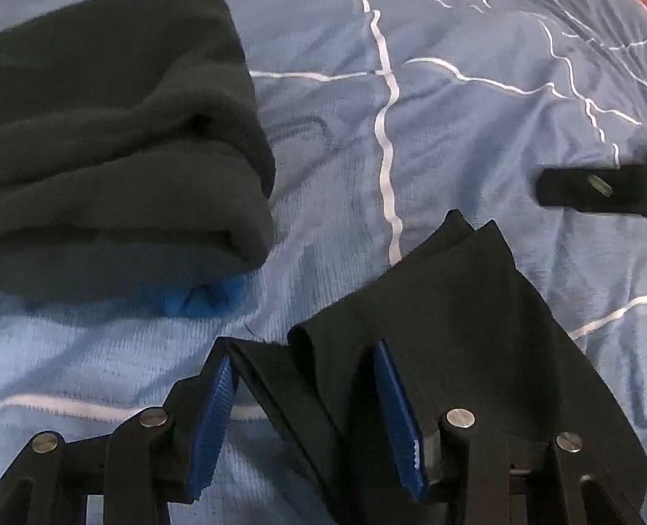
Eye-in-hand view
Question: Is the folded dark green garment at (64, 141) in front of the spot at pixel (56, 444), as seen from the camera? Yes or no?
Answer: no

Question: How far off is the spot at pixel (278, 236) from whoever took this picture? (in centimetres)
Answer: 21 centimetres

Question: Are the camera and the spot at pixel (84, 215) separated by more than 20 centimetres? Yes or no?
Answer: no

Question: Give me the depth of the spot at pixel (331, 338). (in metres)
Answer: 0.12 metres

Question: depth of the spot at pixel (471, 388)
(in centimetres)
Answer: 15 centimetres

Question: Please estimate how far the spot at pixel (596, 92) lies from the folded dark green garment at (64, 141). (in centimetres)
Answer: 63 centimetres

